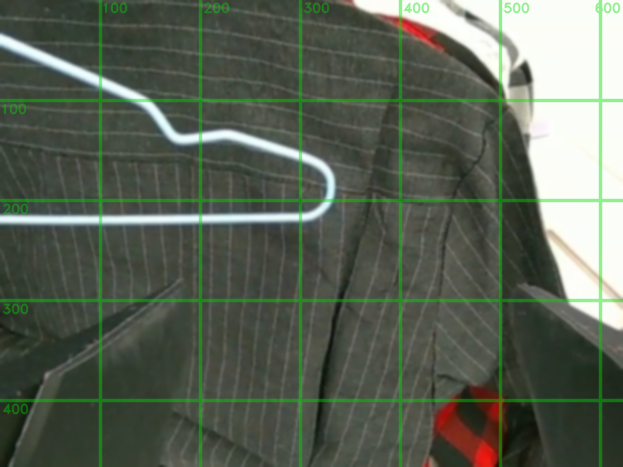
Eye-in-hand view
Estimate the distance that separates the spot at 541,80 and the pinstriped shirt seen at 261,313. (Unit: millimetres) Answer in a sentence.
The pinstriped shirt seen at 261,313 lies at a distance from the spot at 541,80 of about 738 mm.

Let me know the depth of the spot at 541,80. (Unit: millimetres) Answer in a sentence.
The spot at 541,80 has a depth from the camera of 870 mm.

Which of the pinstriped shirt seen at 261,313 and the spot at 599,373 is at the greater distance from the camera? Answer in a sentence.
Comparing the spot at 599,373 and the pinstriped shirt seen at 261,313, the more distant object is the pinstriped shirt seen at 261,313.

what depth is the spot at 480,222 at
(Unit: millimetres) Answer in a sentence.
The distance from the camera to the spot at 480,222 comes out to 300 mm.

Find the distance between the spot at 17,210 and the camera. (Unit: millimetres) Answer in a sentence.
The distance from the camera to the spot at 17,210 comes out to 375 mm.

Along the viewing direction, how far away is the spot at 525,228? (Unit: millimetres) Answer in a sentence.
Looking through the camera, the spot at 525,228 is about 304 mm away.

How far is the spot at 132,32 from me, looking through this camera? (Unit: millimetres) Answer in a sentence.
Relative to the camera, the spot at 132,32 sits at a depth of 272 mm.

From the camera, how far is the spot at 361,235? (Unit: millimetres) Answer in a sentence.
From where the picture was taken, the spot at 361,235 is about 302 mm away.

